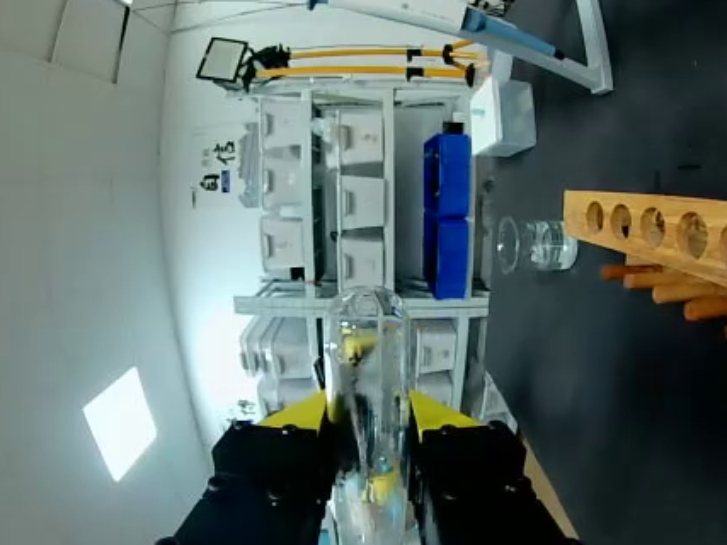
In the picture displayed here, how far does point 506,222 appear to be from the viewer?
0.39 meters

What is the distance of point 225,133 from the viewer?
226.1 cm

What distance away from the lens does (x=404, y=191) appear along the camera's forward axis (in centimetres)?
229.7

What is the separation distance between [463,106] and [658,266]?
69.52 inches

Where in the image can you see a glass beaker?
(535, 244)

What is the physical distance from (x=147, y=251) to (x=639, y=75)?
2748mm

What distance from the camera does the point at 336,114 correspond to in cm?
162.6

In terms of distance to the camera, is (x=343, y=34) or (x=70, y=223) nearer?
(x=70, y=223)

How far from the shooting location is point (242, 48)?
4.805 ft

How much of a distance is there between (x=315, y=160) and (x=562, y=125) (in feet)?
5.47

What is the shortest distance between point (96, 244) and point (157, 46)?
5.119ft

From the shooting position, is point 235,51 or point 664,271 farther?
point 235,51

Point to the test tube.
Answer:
(372, 377)

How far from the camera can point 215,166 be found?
2315 mm

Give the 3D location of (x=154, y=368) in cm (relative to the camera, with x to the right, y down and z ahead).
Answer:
(-157.7, 73.1, 230.6)

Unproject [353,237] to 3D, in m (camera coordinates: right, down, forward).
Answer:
(-0.052, -0.177, 1.813)

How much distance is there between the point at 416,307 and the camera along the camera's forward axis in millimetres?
1896

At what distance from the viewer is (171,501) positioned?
2.22 metres

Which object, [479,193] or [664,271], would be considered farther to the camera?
[479,193]
